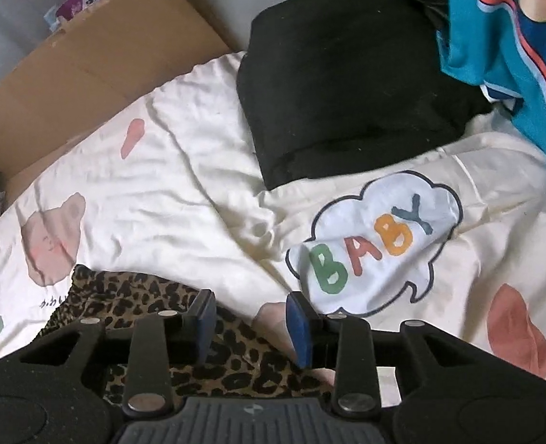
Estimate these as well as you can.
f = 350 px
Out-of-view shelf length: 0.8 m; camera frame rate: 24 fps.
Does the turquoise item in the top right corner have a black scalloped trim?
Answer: Yes, it has a black scalloped edge.
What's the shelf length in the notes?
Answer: The shelf length is given as 0.8 m.
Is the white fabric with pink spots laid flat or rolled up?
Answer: Laid flat, slightly wrinkled
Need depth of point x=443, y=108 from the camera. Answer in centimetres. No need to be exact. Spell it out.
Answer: Thirty-two centimetres
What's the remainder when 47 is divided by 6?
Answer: 5
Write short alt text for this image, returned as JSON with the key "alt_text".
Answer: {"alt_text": "Black gripper above several pieces of fabric on a white cloth with pink spots"}
